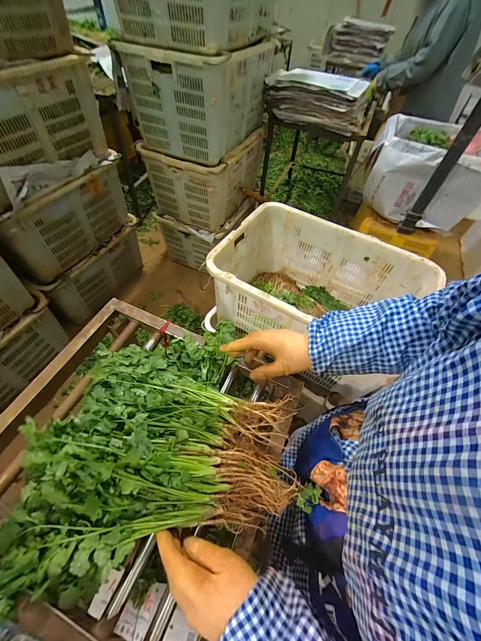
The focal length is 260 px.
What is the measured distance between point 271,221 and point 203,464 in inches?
37.06

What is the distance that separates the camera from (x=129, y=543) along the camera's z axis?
325mm

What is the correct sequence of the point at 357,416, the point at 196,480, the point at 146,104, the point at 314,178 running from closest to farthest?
the point at 196,480, the point at 357,416, the point at 146,104, the point at 314,178

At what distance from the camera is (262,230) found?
1050 millimetres

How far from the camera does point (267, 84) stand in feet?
3.951

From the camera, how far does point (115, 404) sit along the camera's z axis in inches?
16.27

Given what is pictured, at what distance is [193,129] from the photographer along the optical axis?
1068 mm

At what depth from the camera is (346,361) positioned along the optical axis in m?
0.391

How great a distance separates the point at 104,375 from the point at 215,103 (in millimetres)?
1095

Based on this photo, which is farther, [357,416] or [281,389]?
[281,389]

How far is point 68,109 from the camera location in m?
0.965

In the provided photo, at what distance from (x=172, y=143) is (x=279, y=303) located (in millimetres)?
970

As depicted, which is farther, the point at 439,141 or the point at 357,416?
the point at 439,141

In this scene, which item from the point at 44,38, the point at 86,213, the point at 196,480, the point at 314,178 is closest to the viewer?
the point at 196,480

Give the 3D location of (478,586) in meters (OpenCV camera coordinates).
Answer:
(0.116, 0.130, 0.125)

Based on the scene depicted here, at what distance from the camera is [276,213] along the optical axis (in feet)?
3.262

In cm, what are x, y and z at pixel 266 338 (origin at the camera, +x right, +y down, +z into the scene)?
(4.3, 2.9, 42.4)

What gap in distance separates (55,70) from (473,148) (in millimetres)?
2003

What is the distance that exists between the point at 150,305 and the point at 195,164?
861 millimetres

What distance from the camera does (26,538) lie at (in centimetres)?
34.3

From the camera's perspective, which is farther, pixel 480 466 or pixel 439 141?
pixel 439 141

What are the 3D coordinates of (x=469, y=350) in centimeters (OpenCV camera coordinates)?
(16.1, 2.1, 18.1)

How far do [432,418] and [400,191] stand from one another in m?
1.599
